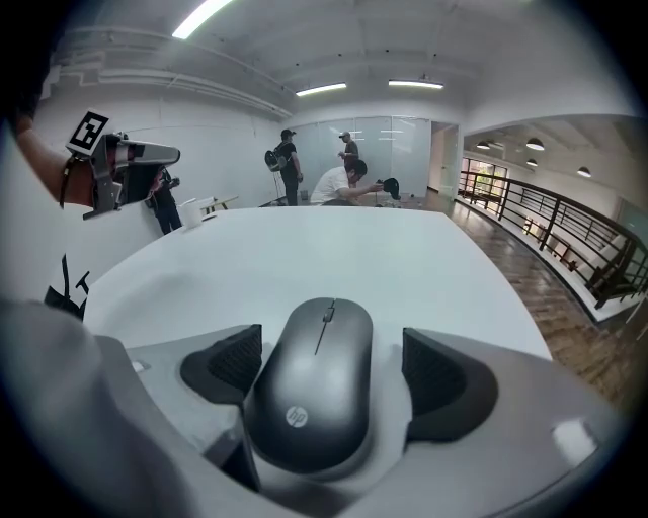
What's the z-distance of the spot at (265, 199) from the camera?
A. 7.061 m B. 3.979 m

B

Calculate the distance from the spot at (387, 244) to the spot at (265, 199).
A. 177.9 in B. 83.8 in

A

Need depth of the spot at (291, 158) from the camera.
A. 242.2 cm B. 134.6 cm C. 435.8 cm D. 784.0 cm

A

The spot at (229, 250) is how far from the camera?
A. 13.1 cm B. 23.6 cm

B

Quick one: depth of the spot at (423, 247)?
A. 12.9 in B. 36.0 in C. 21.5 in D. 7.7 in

D

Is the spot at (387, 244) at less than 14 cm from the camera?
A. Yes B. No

B

